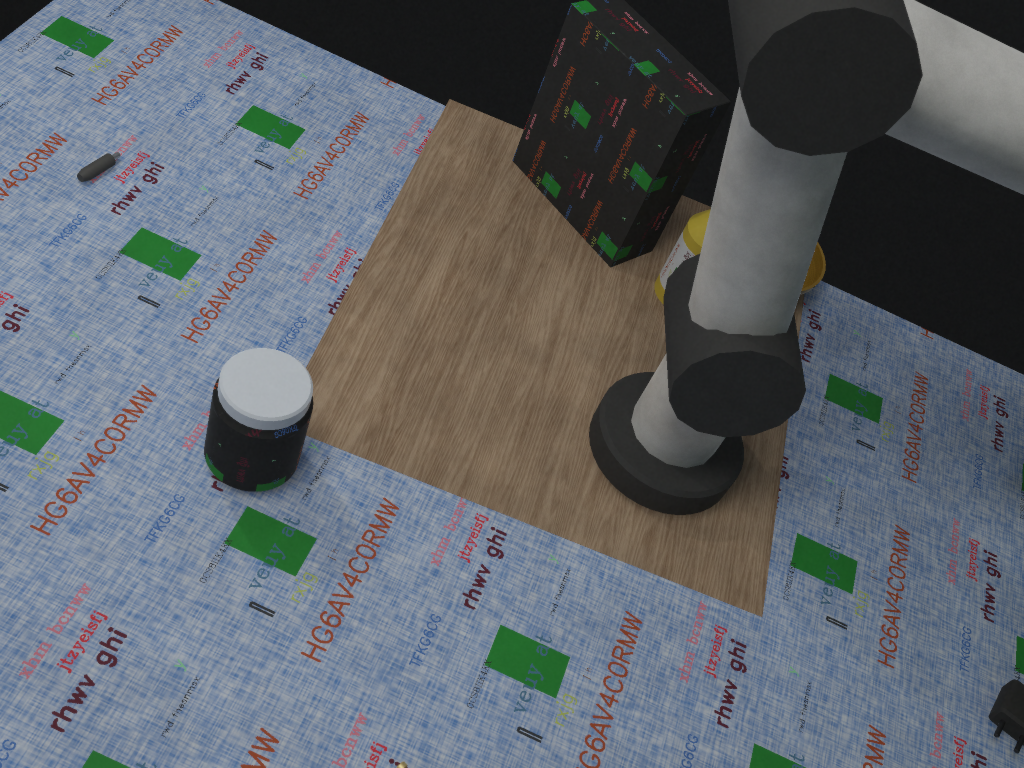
Is the jar located at 258,419 farther from the camera than the plug located at 97,167, or is it the other way around? Use a full sentence.
Answer: Between the jar located at 258,419 and the plug located at 97,167, the object deeper in the scene is the plug.
Depth to the box located at 617,128, please. Use cm. Round it. Use a full sentence.
Answer: From the viewpoint of this photo, the box located at 617,128 is 114 cm away.
Along the viewing direction, how far away is the charger located at 1010,712 in cm? Round it. Use a full sentence.
Answer: The estimated depth of the charger located at 1010,712 from the camera is 98 cm.
Depth difference? pixel 907,467 vs. pixel 817,210. Use cm. Round it. Use a full sentence.
Answer: Pixel 907,467 sits deeper in the scene than pixel 817,210, by 34 cm.
Which one is more distant from the lens: pixel 946,45 or pixel 67,422? Use a full sentence.
Answer: Of pixel 946,45 and pixel 67,422, the one sitting further away is pixel 67,422.
Which one is farther, camera-wise: pixel 338,396 or pixel 810,73? Use a full sentence.
Answer: Looking at pixel 338,396 and pixel 810,73, the one further back is pixel 338,396.
Say how far the box located at 617,128 is from the charger located at 1010,712. Use cm. Round it. Use a full sentence.
Answer: The Euclidean distance from the box located at 617,128 to the charger located at 1010,712 measures 62 cm.
Say the depth of pixel 504,571. Use cm. Round it. Use a full sentence.
Answer: From where the picture was taken, pixel 504,571 is about 95 cm away.
